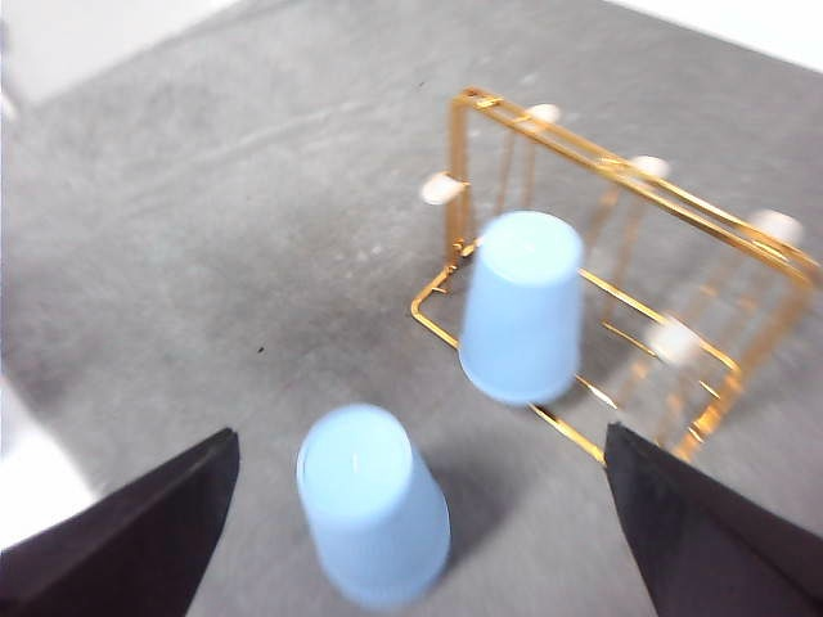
What lateral offset separates the mid cup from the gripper's fingertips? Tell me briefly. About 5.5 centimeters to the right.
What lateral offset separates the rack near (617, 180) from the gripper's fingertips? Tell me briefly. About 10.7 centimeters to the right.
vertical offset, wrist-cam image, gripper line to the rack
Tell me briefly. About 2.1 centimeters up.
Is the rack still farther away than 9 centimeters along the line the tool tip is pointing? Yes or no? yes
How much farther forward along the approach axis is the mid cup than the fingertips? Tell me briefly. Estimated 19.7 centimeters.
